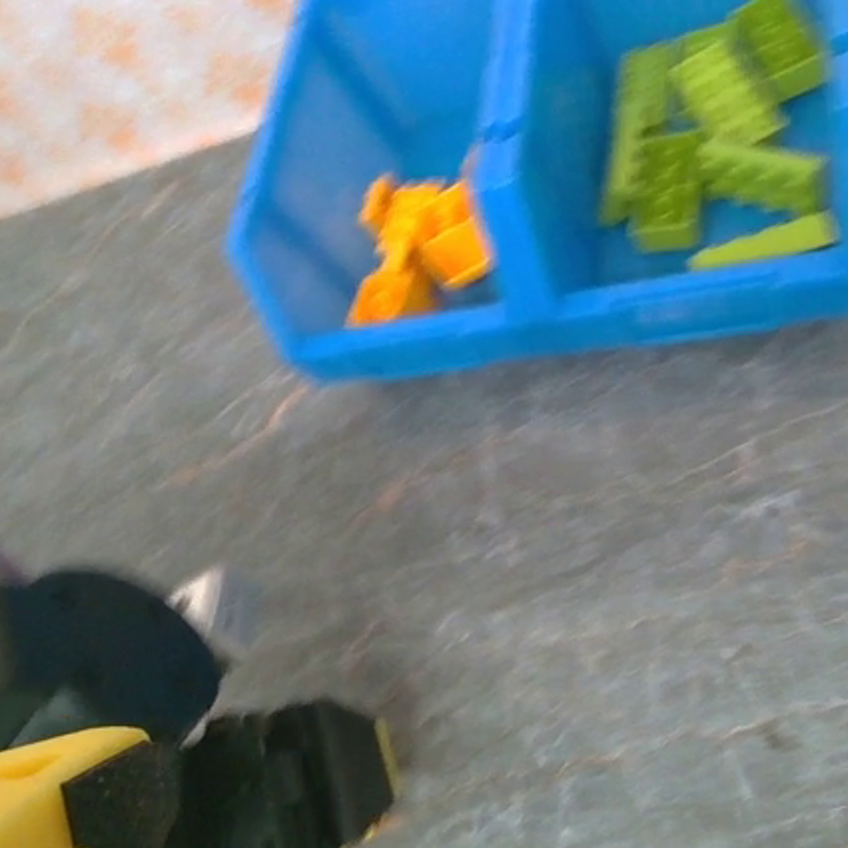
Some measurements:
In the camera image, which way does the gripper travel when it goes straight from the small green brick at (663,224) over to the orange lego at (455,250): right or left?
left

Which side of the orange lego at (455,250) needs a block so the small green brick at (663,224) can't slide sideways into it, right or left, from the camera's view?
right

